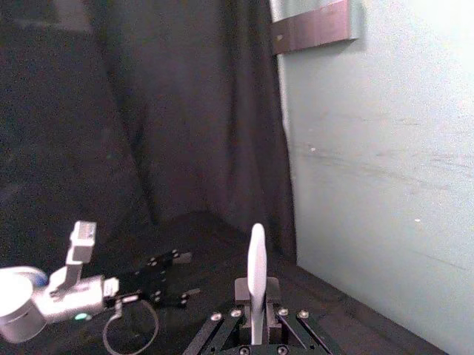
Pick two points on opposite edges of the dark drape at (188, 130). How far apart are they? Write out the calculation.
Real span ≈ 47.4 cm
Edges: (128, 138), (280, 119)
Span in pixels = √((280 − 128)² + (138 − 119)²) = 153 px
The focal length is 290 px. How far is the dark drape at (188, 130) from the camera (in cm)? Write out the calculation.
Depth = focal length × real span ÷ span in pixels = 290 × 47.4 ÷ 153 = 89.8 cm
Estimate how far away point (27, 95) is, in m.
0.705
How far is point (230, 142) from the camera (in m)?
0.972
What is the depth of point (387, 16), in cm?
63.8
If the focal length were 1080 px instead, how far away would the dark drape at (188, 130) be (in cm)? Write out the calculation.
Depth = focal length × real span ÷ span in pixels = 1080 × 47.4 ÷ 153 = 334.6 cm
